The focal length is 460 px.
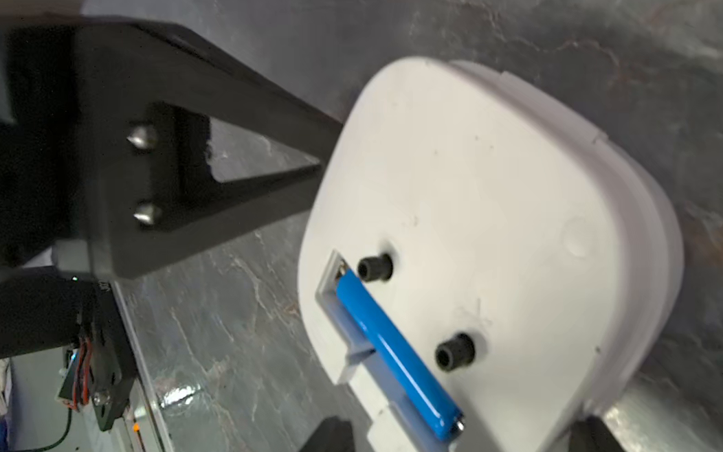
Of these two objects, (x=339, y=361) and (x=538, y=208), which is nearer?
(x=538, y=208)

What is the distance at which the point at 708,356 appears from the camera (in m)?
0.095

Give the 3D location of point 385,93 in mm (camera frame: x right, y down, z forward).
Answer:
(7, -32, 118)

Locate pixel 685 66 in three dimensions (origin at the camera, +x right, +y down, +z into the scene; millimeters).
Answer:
(76, -35, 94)

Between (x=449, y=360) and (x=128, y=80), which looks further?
(x=128, y=80)

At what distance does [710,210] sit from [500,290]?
0.172 ft

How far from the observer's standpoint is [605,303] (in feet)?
0.256

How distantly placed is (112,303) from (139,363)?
0.198 ft

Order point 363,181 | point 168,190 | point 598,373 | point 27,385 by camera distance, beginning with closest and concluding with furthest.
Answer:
point 598,373, point 363,181, point 168,190, point 27,385

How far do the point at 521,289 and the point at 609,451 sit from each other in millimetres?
30

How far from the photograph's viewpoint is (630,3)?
0.336 feet

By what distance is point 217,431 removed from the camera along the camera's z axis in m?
0.286

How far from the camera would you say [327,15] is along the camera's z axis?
198 millimetres

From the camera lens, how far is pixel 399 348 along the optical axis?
117 millimetres

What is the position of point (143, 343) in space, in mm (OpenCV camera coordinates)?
(-146, 74, 370)

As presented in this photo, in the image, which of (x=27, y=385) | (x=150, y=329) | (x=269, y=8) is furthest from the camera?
(x=27, y=385)

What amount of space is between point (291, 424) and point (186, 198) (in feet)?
0.385

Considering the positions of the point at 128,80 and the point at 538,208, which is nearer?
the point at 538,208

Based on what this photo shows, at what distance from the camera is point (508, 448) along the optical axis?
0.096m

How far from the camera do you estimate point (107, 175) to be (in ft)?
0.465

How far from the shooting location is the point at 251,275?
0.252 meters

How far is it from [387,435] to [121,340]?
0.330 metres

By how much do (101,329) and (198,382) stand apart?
148 mm
